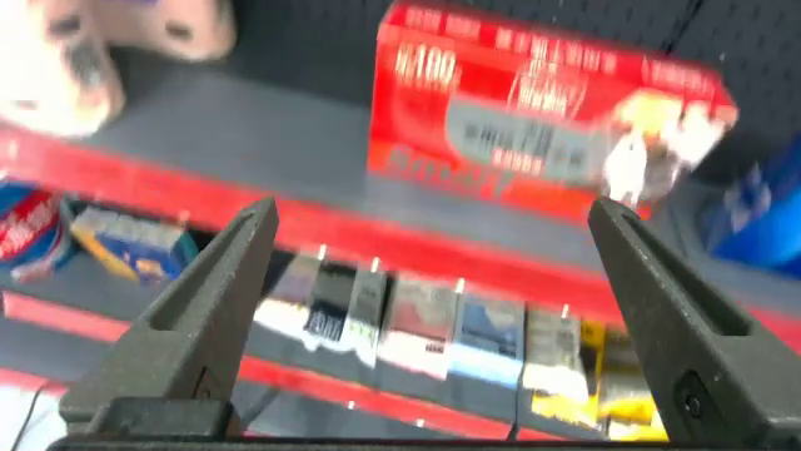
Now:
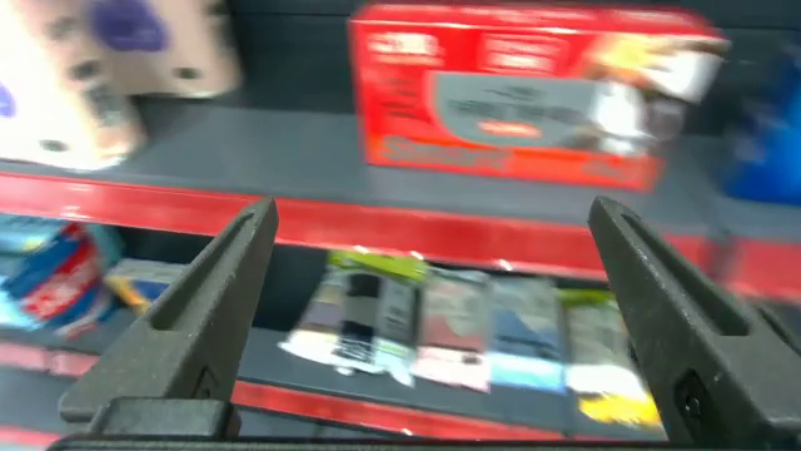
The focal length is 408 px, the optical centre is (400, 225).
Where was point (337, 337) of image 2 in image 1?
[308, 314]
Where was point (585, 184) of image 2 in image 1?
[579, 222]
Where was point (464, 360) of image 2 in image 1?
[428, 347]
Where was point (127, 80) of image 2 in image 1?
[107, 26]
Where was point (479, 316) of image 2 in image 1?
[449, 307]
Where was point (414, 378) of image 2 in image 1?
[377, 360]
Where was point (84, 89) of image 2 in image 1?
[67, 47]
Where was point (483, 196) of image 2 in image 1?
[481, 222]
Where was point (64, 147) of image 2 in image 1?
[35, 106]
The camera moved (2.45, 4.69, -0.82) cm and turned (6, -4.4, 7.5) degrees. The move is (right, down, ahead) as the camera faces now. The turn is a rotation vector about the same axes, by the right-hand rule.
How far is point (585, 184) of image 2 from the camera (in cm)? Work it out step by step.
Match in image 1: (579, 222)
Lens distortion: small
Corrected for the turn = (579, 222) rotated by (-6, 4.4, -7.5) degrees = (619, 239)
Disparity in y = 239 - 184 = 55 px
Pixels from centre = 239 - 225 = 14 px
Depth = (focal length · move down - pixels from centre · move ahead) / disparity = (408 · 4.69 - 14 · (-0.82)) / 55 = (1913.52 - (-11.48)) / 55 = 1925 / 55 = 35.0 cm
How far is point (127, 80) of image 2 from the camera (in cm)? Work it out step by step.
Match in image 1: (107, 26)
Lens distortion: small
Corrected for the turn = (107, 26) rotated by (-6, 4.4, -7.5) degrees = (144, 119)
Disparity in y = 119 - 80 = 39 px
Pixels from centre = 119 - 225 = -106 px
Depth = (focal length · move down - pixels from centre · move ahead) / disparity = (408 · 4.69 - (-106) · (-0.82)) / 39 = (1913.52 - 86.92) / 39 = 1826.6 / 39 = 46.8 cm
